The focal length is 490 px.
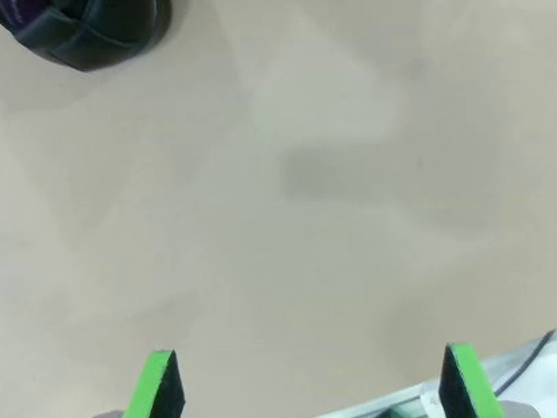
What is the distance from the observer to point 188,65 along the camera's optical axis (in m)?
0.28

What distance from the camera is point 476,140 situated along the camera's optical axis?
0.887ft

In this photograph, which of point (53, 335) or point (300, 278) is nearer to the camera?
point (300, 278)

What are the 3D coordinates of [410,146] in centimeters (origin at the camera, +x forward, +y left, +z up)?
(27.8, -7.7, 3.7)

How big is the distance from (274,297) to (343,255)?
0.06 meters

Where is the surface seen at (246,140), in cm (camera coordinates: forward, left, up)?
(29.2, 2.0, 4.1)

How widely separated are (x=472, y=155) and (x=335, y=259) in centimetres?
10.7

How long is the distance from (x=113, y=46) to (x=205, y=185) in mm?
109

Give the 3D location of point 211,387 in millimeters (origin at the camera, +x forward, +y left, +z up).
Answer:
(357, 53, -136)

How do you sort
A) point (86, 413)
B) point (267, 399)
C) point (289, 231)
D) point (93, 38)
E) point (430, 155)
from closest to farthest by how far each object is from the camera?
1. point (93, 38)
2. point (430, 155)
3. point (289, 231)
4. point (267, 399)
5. point (86, 413)

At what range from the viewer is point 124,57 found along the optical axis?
0.813 ft

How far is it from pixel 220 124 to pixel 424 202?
13.1 cm

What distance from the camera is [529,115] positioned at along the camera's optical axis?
260 mm

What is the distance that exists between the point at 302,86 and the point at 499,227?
148 mm

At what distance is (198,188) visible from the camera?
306 mm

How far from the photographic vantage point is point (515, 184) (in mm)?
274

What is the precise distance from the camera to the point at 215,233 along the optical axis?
0.32 metres

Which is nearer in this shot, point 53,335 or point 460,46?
point 460,46

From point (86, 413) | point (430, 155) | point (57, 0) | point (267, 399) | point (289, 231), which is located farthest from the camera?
point (86, 413)

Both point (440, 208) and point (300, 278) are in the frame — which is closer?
point (440, 208)

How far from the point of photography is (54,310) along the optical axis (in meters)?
0.36

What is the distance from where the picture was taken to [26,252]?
1.131 feet
